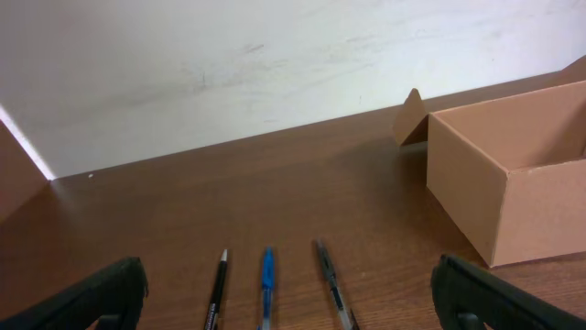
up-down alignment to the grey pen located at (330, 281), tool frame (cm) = 15.0 down
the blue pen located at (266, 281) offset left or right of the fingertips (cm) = 2.6 to the left
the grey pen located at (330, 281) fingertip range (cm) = 20.4
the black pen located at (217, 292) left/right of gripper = left
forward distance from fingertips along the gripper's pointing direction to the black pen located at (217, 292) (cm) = 13.9
